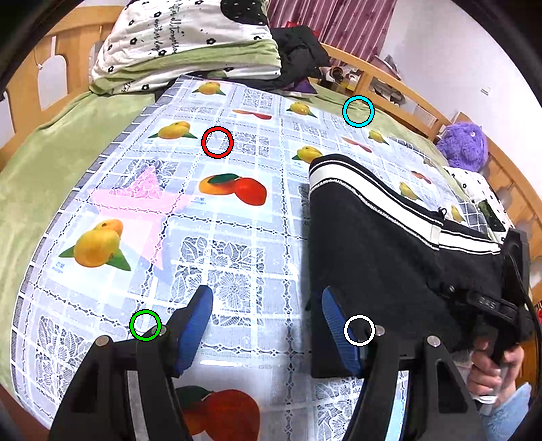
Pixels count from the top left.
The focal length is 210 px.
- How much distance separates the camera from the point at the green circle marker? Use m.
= 0.128
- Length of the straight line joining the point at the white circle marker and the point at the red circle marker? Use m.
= 0.318
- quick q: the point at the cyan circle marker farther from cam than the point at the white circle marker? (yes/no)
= Yes.
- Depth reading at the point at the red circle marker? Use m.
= 0.303
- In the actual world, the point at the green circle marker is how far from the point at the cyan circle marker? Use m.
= 0.998
